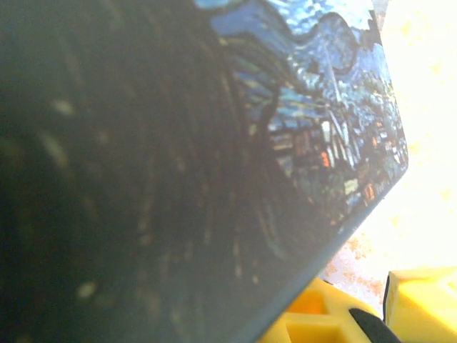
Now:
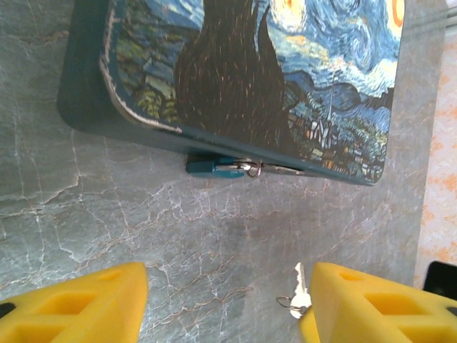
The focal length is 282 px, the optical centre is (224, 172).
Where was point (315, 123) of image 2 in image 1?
moved
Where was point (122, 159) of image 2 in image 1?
out of view
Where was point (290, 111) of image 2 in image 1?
moved
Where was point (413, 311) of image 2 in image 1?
on the gripper
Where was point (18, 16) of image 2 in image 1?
out of view
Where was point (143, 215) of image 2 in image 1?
out of view
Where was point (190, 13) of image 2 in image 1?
out of view
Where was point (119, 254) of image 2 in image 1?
out of view
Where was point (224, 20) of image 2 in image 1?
out of view
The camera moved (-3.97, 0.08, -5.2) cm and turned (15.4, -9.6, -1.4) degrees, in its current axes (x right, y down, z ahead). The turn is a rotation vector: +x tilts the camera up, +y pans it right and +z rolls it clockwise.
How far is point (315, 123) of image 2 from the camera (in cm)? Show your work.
Same point in image 1: it moved, so can't triangulate
Depth by eye ≈ 12.2 cm
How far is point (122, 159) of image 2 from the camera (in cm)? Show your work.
Same point in image 1: out of view, so can't triangulate
Depth by eye ≈ 14.4 cm
